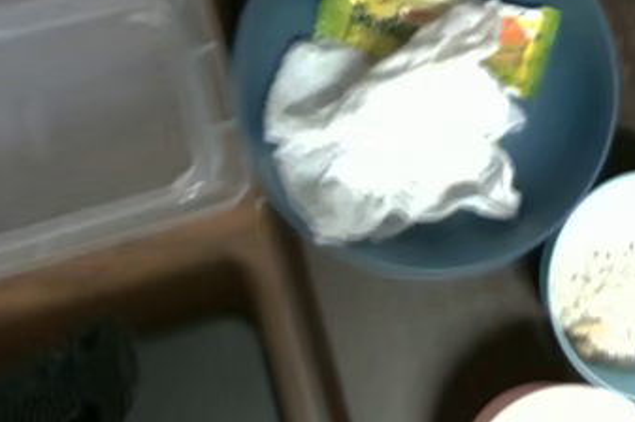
Centering the tool tip on the brown tray at pixel (434, 343) calls for a sideways translation of 2.7 centimetres right.
The gripper's remaining advance to be level with the brown tray at pixel (434, 343) is 18.7 centimetres.
Along the tool axis, the white napkin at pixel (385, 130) sits beyond the tool tip by 22.1 centimetres.
